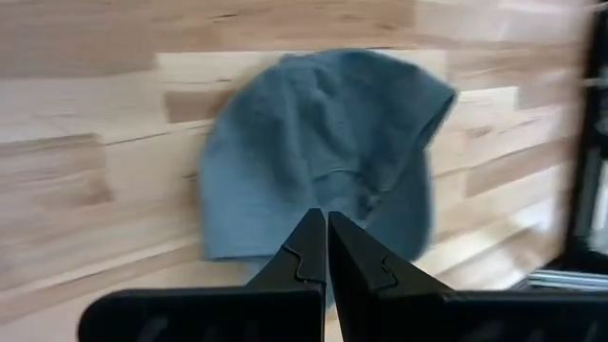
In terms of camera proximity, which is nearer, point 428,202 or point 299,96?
point 299,96

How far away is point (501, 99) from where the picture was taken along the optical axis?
392 millimetres

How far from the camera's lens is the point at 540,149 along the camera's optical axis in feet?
1.542

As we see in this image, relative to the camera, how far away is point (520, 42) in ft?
1.280

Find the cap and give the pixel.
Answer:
(324, 150)

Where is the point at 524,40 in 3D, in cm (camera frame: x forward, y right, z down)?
(39.3, 28.4, -16.8)

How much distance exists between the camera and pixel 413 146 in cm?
24.5

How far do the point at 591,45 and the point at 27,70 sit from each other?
69.5 cm

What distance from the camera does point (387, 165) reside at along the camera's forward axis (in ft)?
0.857

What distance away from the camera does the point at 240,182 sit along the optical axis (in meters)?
0.225

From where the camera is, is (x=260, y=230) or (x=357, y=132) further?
(x=357, y=132)

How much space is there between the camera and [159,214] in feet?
0.697

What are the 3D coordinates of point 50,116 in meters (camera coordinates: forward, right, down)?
(0.174, -0.142, -0.031)

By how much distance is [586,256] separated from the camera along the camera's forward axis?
54.8 cm

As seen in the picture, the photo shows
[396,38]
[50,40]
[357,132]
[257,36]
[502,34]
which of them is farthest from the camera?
[502,34]

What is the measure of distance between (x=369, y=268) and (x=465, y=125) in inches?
14.04

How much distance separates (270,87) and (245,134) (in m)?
0.037

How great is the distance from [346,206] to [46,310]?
221 mm
